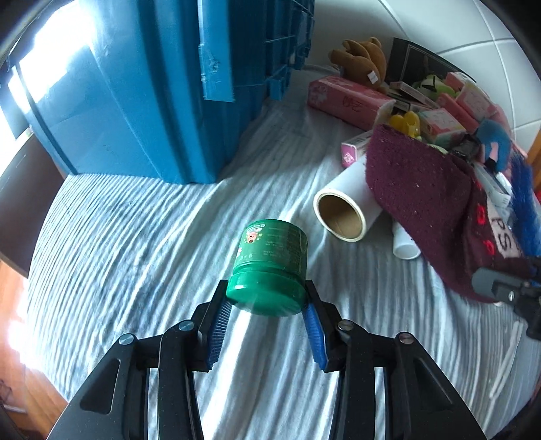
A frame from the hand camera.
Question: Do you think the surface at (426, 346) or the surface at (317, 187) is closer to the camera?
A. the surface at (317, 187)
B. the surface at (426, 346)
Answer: B

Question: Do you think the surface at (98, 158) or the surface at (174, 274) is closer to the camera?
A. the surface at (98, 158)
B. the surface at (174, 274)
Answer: B

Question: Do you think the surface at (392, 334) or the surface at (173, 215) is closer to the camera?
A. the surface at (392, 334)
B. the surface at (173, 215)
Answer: A

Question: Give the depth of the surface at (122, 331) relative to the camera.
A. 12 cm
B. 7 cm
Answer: A

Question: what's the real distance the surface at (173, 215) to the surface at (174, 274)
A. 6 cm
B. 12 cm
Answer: A

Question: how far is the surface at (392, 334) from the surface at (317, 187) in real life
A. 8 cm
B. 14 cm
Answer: B

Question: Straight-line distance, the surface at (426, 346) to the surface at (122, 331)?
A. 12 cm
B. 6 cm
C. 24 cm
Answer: C

